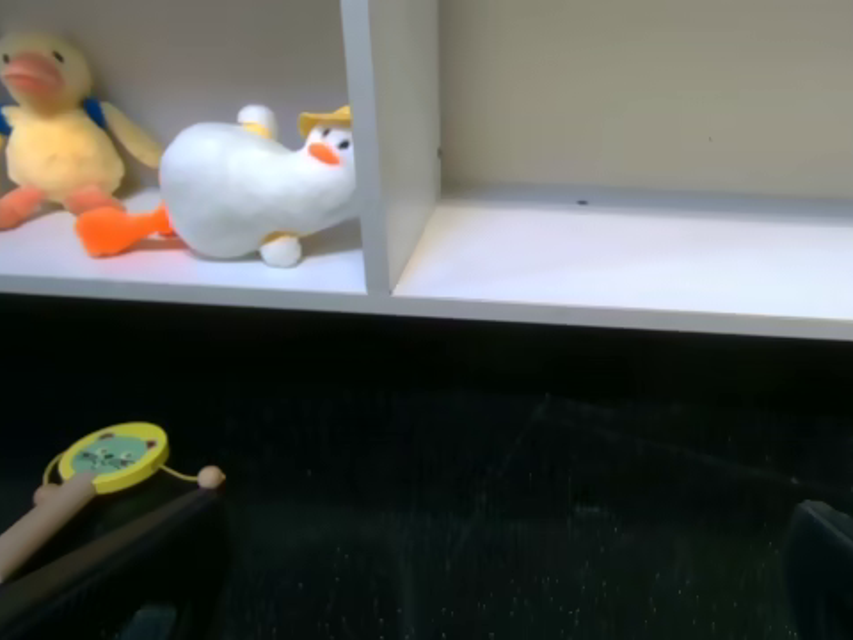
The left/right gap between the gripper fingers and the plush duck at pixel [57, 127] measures 302 millimetres left.
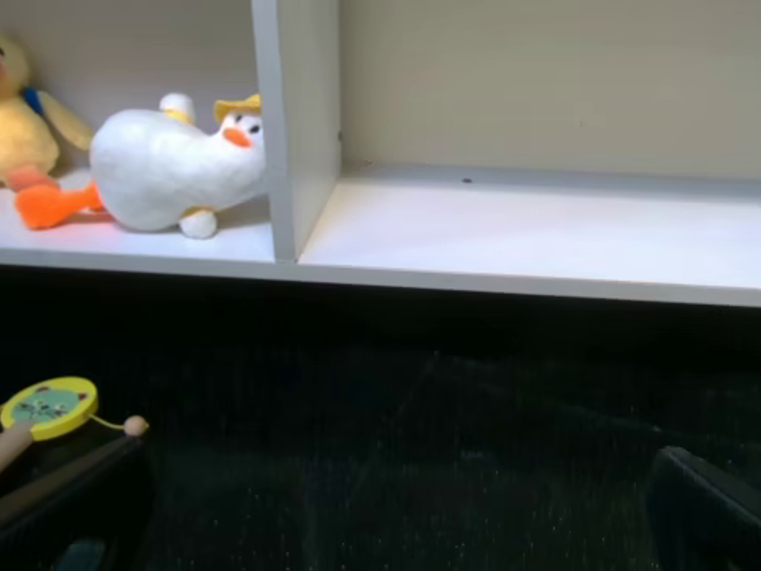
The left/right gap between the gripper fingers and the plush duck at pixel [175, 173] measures 140 millimetres left.
